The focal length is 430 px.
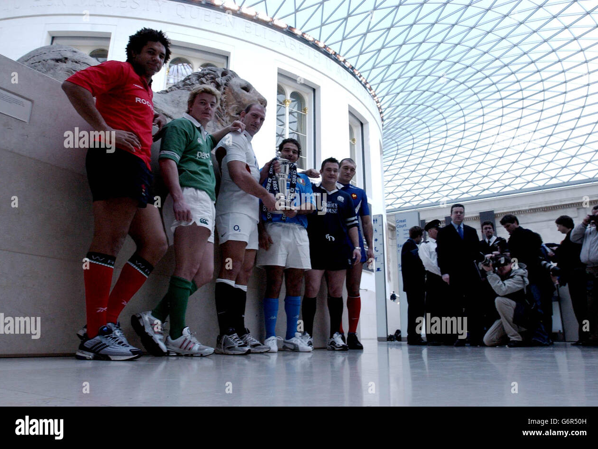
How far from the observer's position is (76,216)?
3.14m

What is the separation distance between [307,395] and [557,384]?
90cm

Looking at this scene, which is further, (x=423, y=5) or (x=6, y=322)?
(x=423, y=5)

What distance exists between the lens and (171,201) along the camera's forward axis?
3612mm

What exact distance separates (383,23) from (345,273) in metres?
23.4

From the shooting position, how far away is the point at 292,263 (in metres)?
4.51

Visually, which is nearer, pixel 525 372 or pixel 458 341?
pixel 525 372

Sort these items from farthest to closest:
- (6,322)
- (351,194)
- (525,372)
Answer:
(351,194) > (6,322) > (525,372)

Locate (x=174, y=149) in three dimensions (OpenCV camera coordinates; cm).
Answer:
(-95, -57, 329)

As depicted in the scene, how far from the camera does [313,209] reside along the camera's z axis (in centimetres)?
471

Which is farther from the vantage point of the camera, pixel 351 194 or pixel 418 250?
pixel 418 250

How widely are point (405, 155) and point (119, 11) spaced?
29.4 metres

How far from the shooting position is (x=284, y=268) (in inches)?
185

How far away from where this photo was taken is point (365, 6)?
2384 centimetres

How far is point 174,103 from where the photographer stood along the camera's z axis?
670 cm

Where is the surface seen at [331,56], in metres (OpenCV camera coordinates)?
(1.66, -8.55, 21.82)

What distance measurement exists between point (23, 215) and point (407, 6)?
2590 cm

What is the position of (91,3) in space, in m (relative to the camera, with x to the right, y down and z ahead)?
(-8.34, -8.85, 17.23)

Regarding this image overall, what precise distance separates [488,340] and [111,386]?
5.94 metres

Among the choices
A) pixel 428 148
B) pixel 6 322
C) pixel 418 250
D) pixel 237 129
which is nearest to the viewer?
pixel 6 322

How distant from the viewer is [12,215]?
110 inches

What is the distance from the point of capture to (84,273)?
8.77 ft

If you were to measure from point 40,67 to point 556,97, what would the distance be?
37004 mm
